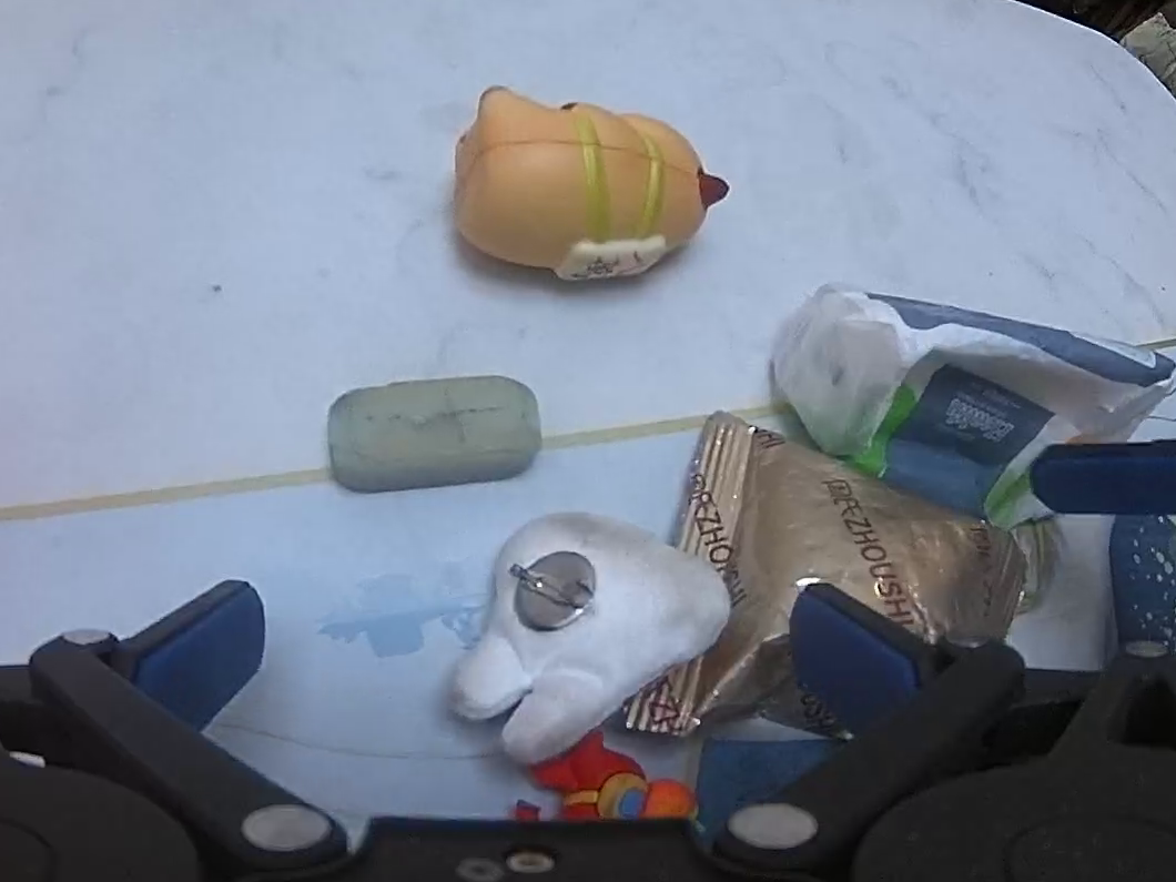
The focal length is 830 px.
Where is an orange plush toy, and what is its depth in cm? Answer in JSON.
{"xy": [584, 193], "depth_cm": 19.8}
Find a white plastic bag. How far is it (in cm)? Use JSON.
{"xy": [935, 398], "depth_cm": 18.1}
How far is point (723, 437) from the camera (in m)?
0.198
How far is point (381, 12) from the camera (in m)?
0.291
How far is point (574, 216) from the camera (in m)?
0.199
